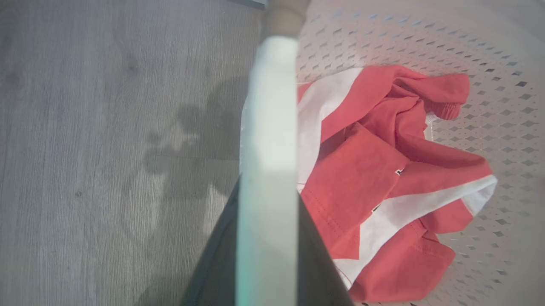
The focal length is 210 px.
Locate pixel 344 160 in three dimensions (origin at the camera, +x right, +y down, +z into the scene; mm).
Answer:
(59, 11, 168)

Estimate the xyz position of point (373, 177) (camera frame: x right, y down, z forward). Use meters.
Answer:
(0.078, 0.023, 0.159)

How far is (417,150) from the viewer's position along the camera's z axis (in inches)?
6.67

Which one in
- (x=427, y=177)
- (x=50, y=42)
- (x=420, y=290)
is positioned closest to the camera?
(x=427, y=177)

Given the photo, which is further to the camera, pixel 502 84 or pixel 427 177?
pixel 502 84

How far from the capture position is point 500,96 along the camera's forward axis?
19.1 cm

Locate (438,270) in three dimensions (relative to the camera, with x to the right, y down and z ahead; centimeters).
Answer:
(15.6, 11.5, 18.6)

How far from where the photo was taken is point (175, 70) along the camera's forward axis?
0.41 meters

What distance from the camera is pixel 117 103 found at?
0.38m

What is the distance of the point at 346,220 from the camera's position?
159mm

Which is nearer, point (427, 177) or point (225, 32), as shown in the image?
point (427, 177)

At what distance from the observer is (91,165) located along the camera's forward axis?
367 mm

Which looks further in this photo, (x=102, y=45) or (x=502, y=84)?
(x=102, y=45)

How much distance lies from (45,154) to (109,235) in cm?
18.2

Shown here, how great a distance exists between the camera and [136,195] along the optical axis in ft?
1.26

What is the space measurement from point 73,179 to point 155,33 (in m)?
0.31

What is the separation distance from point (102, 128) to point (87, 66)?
0.12m

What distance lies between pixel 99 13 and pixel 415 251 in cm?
61.9

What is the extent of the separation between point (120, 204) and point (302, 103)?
394 millimetres

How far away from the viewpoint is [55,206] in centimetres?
34.8

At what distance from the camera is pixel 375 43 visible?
16.2 cm

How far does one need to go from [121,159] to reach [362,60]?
0.42 m

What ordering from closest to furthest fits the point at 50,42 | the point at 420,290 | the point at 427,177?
the point at 427,177, the point at 420,290, the point at 50,42
